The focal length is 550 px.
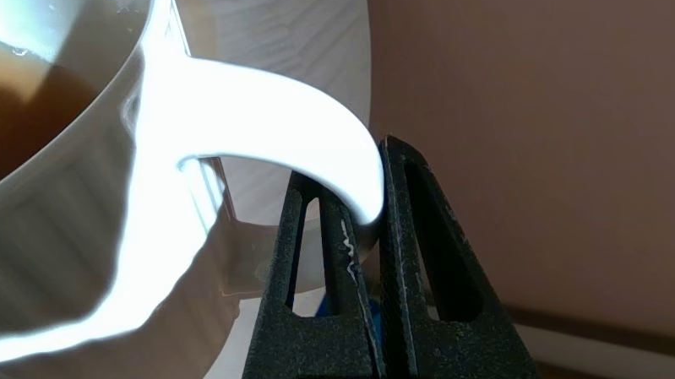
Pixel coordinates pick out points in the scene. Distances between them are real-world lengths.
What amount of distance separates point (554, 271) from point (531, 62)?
0.23 m

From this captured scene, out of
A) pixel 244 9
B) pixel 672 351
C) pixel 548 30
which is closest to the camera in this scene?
pixel 244 9

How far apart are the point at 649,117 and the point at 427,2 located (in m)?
0.20

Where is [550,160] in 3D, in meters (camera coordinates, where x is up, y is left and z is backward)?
(0.025, -0.186, -0.480)

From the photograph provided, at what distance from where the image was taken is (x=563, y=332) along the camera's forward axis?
0.59 m

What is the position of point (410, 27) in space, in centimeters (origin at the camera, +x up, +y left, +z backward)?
(14.5, -6.4, -48.0)

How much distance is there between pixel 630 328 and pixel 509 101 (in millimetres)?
260

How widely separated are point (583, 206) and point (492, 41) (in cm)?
17.0

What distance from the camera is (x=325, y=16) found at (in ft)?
1.30

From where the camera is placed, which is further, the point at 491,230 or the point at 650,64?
the point at 491,230

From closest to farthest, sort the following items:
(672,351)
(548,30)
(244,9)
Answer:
1. (244,9)
2. (548,30)
3. (672,351)

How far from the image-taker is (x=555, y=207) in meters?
0.51

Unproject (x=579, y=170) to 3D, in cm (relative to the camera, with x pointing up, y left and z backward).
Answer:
(1.6, -20.7, -47.0)

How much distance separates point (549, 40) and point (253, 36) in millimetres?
230

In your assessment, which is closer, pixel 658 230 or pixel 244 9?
pixel 244 9

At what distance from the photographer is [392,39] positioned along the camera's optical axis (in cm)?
49.8

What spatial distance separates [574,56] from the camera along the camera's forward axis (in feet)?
1.36

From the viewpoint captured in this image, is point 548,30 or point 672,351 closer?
point 548,30

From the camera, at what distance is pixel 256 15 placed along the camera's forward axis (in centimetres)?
34.6

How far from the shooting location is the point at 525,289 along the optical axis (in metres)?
0.59

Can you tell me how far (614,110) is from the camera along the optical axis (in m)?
0.42

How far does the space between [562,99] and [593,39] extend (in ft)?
0.18

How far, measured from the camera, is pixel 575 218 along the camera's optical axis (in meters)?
0.50
